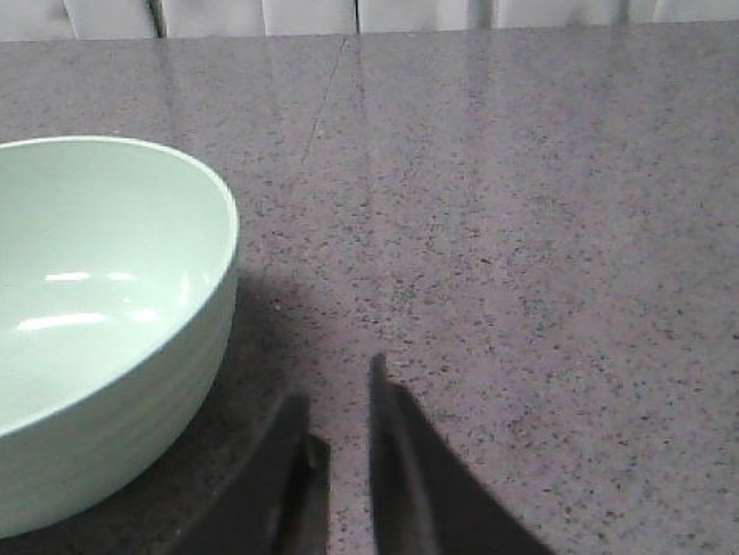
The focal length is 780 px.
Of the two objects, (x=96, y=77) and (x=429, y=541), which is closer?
(x=429, y=541)

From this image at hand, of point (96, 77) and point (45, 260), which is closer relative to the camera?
point (45, 260)

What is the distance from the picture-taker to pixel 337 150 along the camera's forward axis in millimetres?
550

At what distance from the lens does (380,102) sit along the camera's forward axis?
0.607m

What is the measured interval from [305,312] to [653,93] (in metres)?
0.340

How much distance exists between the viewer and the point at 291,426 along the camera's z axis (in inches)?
3.96

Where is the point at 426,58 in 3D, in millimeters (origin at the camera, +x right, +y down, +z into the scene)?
(49, -190, 672)

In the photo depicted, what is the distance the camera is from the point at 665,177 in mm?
494

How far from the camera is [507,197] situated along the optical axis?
48.7 centimetres

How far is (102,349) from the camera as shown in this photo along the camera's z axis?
14.81 inches

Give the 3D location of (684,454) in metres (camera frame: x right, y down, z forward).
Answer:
(0.125, 0.070, 0.327)

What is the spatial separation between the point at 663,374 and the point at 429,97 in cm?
31.9

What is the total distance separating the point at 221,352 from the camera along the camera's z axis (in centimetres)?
30.6

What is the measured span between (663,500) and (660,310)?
11.4cm

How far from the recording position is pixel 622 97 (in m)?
0.585

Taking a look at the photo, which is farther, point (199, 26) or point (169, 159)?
point (199, 26)

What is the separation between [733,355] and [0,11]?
0.713 m
